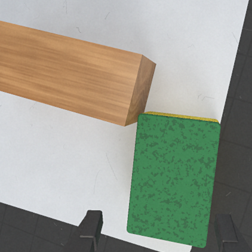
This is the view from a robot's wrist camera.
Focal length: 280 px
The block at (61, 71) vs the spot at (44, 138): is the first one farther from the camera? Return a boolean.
False
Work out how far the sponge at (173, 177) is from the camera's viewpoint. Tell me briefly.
Depth: 23.4 cm.
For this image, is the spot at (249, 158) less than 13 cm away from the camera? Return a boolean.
False
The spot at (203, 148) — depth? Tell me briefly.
I'd say 22.5 cm.
